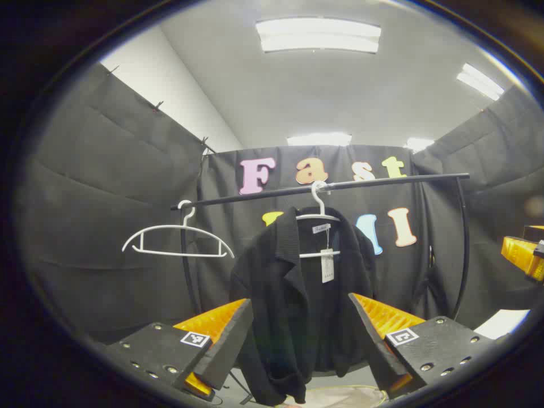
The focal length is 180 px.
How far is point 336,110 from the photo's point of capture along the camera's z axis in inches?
88.25

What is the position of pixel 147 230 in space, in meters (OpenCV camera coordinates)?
(-0.385, 0.086, 0.456)

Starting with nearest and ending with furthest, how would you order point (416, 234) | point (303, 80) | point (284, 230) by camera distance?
point (284, 230) < point (416, 234) < point (303, 80)

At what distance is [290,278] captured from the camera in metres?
0.29

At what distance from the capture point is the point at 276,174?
1.37 metres

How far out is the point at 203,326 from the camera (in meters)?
0.09

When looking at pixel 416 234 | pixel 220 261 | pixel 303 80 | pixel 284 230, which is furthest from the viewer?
pixel 303 80

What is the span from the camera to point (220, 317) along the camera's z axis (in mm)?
107

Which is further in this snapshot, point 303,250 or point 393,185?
point 393,185

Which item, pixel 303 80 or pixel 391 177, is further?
pixel 303 80

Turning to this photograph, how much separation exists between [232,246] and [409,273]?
3.995 feet

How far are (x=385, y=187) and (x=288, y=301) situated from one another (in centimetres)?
112.7

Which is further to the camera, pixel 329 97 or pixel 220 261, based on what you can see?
pixel 329 97

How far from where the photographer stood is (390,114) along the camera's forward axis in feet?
6.28

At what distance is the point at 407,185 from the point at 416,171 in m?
0.19

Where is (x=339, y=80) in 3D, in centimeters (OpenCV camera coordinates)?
(77.9, -181.5, 168.6)

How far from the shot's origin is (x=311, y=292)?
375 mm

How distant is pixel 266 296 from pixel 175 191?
1.13m

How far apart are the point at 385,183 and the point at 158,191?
1190mm

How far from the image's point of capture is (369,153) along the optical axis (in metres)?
1.25

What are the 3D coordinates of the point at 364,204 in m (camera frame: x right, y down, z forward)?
(0.604, 0.004, 1.086)

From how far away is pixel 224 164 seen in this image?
1498 mm

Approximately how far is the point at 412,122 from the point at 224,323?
10.167ft
